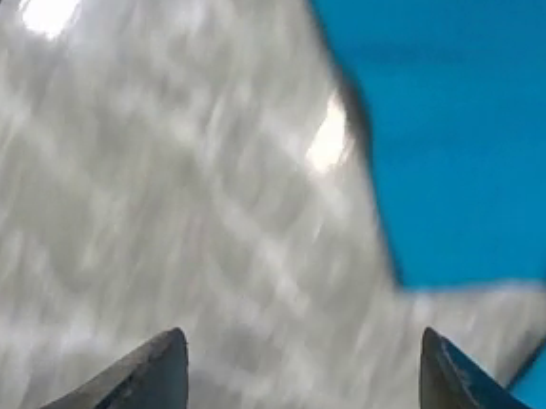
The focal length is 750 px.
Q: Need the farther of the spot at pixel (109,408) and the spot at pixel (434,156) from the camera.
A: the spot at pixel (434,156)
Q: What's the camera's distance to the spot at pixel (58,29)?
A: 22.5 cm
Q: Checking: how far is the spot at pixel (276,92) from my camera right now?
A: 23.5 cm
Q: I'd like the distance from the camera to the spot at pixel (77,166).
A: 22.7 cm
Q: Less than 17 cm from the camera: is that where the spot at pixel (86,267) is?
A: no
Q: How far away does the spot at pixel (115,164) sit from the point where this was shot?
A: 22.9 cm
